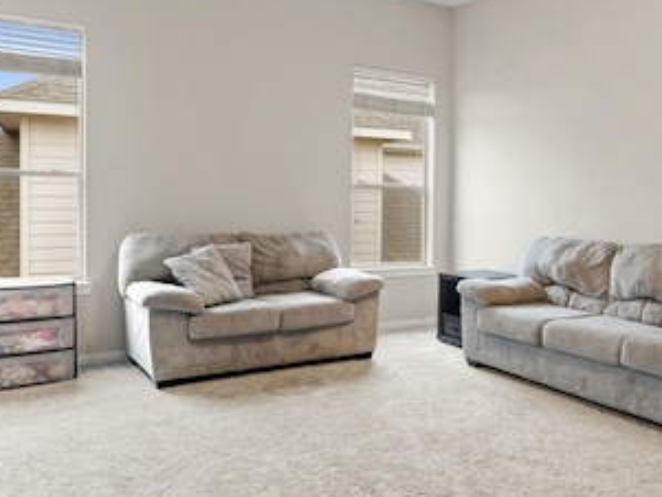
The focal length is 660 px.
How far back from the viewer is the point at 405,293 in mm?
6172

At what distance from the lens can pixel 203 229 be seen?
5.23 m

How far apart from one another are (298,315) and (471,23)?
3.30 meters

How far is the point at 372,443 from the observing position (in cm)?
331

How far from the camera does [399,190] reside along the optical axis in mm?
6284

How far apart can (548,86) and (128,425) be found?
390 centimetres

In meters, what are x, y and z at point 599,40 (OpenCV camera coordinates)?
(2.01, -1.55, 4.68)

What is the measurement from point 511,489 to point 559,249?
8.00 feet

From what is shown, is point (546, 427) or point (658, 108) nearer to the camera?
point (546, 427)

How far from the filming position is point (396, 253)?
6348mm

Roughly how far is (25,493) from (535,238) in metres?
3.95

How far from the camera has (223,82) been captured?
5.22 metres

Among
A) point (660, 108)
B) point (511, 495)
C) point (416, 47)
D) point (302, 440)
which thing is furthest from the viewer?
point (416, 47)

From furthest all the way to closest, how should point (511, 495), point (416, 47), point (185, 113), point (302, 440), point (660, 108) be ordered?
point (416, 47), point (185, 113), point (660, 108), point (302, 440), point (511, 495)

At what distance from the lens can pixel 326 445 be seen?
3287 mm

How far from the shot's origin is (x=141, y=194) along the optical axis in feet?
16.4

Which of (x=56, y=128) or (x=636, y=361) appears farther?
(x=56, y=128)

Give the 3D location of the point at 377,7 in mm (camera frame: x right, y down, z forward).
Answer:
(432, -2175, 5829)

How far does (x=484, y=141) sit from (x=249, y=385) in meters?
3.08

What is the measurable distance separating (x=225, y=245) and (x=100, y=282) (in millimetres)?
907

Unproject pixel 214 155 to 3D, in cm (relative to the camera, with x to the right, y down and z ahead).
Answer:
(-89, -74, 522)

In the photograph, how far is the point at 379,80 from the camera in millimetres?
5987

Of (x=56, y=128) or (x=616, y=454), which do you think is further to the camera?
(x=56, y=128)
